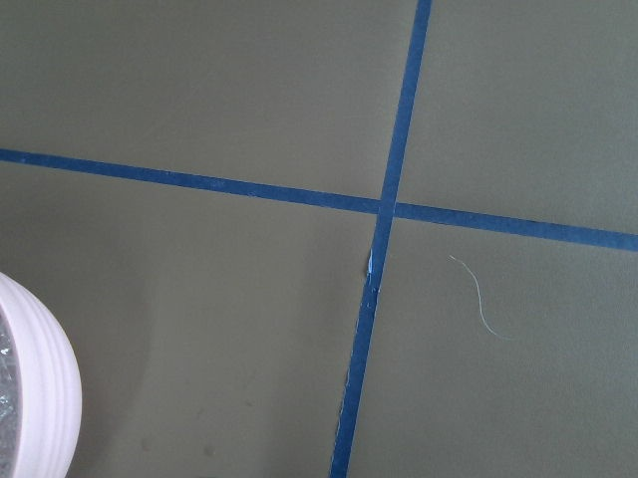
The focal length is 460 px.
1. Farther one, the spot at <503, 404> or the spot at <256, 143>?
The spot at <256, 143>
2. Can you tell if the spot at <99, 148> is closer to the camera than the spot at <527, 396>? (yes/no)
No
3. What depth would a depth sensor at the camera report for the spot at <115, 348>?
31.5cm
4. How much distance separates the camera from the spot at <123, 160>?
34.8cm
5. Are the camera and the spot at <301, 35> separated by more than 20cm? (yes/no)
Yes
